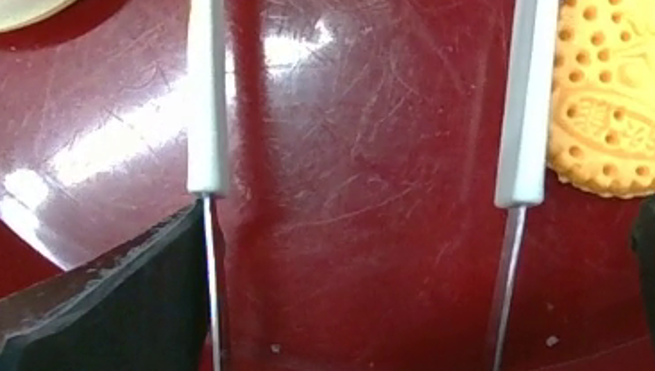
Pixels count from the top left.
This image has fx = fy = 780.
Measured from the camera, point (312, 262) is 17.4 centimeters away.
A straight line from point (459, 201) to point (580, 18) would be 4.9 centimeters long.
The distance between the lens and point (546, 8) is 13.0 centimeters.
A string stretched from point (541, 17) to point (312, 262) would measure 7.6 centimeters.
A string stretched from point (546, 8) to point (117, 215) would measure 10.3 centimeters.
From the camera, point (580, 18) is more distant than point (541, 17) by 3.2 centimeters.
